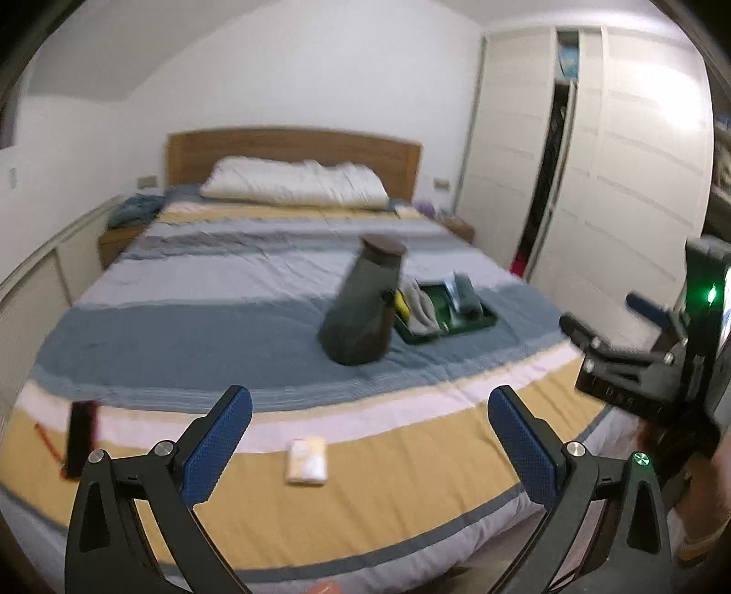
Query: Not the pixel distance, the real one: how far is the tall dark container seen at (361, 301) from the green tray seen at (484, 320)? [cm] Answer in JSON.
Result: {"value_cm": 38.6}
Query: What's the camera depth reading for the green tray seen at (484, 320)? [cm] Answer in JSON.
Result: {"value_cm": 70.6}
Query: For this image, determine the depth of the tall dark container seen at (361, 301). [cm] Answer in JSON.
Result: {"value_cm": 49.4}
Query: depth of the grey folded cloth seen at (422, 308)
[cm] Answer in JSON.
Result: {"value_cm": 67.2}
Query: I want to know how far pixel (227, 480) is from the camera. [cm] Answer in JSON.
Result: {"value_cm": 30.1}
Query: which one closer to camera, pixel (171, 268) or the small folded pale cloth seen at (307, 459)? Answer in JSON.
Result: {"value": "small folded pale cloth seen at (307, 459)"}
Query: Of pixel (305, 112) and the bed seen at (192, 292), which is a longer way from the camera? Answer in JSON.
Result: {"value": "pixel (305, 112)"}
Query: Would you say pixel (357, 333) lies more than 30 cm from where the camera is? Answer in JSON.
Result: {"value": true}
